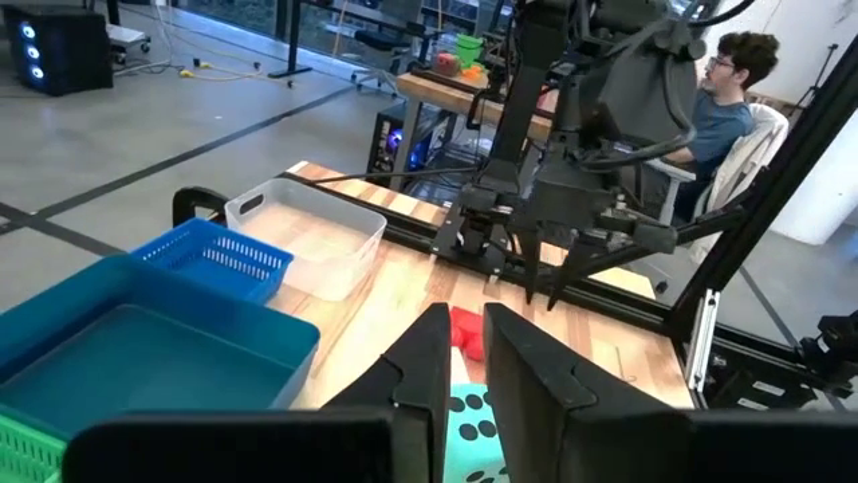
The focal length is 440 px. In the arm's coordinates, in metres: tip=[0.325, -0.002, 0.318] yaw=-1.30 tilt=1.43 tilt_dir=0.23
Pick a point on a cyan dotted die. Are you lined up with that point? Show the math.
Cyan dotted die: at (465, 444)
Where the gripper would land, going straight down: below the image
Gap right in the image ≈ 0.079 m
Gap up in the image ≈ 0.154 m
Image right, in the arm's axes = (cos(yaw), sin(yaw)) = (cos(-1.30), sin(-1.30)) = (0.267, -0.964)
Image up, in the arm's axes = (-sin(yaw), cos(yaw)) = (0.964, 0.267)
Move = gap right · image right + gap up · image up = 0.079 · (0.267, -0.964) + 0.154 · (0.964, 0.267) = (0.170, -0.035) m
New position = tip + move = (0.325, -0.002) + (0.170, -0.035) = (0.495, -0.037) m
Distance to move = √(0.170² + (-0.035)²) = 0.174 m
Lined up (within 0.02 m)? 0.174 ≥ 0.02, so no
